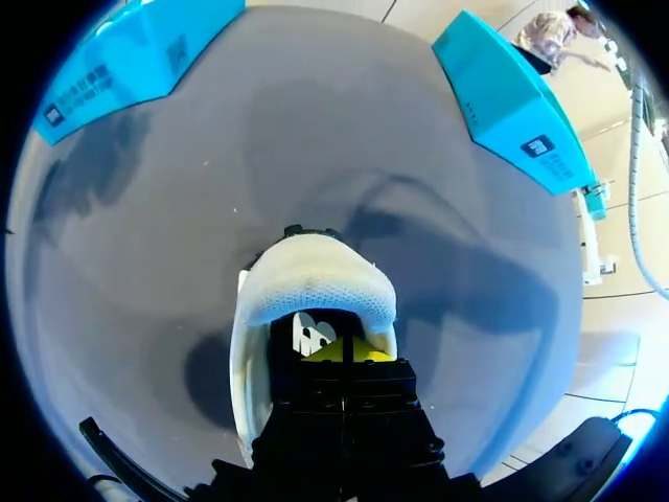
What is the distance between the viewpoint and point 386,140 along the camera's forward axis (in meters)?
0.205

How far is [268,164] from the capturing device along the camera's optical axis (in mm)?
165

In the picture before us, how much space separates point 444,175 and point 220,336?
27.3 centimetres

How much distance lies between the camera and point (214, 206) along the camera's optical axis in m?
0.148

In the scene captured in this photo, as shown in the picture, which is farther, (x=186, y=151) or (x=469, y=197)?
(x=469, y=197)

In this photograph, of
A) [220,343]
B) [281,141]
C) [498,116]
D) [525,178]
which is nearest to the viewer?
[220,343]

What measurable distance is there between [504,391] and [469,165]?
0.342 m

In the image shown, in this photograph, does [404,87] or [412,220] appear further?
[404,87]

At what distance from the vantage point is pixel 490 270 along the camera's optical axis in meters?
0.232

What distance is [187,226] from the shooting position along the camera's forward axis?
14.0 centimetres

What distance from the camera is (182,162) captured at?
0.140 meters

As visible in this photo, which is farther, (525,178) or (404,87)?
(525,178)

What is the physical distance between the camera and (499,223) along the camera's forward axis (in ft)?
0.818

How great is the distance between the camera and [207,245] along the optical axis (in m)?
0.144

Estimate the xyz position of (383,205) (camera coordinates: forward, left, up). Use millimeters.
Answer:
(193, -30, 47)

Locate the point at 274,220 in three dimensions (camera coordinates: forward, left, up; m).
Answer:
(0.163, 0.058, 0.029)

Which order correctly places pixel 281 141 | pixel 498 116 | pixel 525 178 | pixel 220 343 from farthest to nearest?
pixel 525 178
pixel 498 116
pixel 281 141
pixel 220 343

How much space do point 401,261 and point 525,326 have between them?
0.265 m

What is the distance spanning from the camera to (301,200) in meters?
0.171

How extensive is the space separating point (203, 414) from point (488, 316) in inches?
12.64

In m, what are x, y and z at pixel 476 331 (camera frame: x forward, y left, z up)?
(0.216, -0.147, -0.086)

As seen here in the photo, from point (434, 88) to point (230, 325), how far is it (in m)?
0.403

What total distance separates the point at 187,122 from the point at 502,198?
1.333 feet
